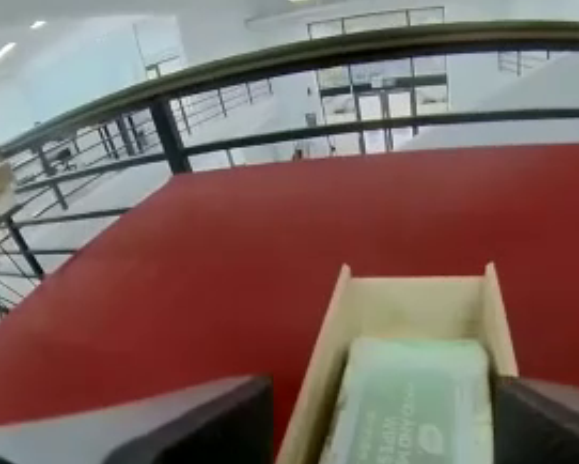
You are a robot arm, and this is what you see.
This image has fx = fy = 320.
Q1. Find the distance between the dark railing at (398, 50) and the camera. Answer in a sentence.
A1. The scene depth at the dark railing at (398, 50) is 68.1 centimeters.

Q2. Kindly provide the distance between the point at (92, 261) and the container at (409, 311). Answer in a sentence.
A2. The distance separating the point at (92, 261) and the container at (409, 311) is roughly 59.0 centimeters.

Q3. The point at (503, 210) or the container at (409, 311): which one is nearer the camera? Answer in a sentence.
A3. Of the point at (503, 210) and the container at (409, 311), the shallower in depth is the container at (409, 311).

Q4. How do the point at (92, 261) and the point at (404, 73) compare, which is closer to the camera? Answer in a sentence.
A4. Depth-wise, of the point at (92, 261) and the point at (404, 73), the nearer is the point at (92, 261).

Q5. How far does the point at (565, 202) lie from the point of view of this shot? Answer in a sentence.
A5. As far as I can tell, the point at (565, 202) is 37.4 centimeters from the camera.

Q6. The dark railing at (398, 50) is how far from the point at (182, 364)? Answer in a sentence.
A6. The straight-line distance between the point at (182, 364) and the dark railing at (398, 50) is 77.1 centimeters.

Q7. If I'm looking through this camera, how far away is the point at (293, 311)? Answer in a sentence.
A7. From where the picture was taken, the point at (293, 311) is about 35.9 centimeters away.

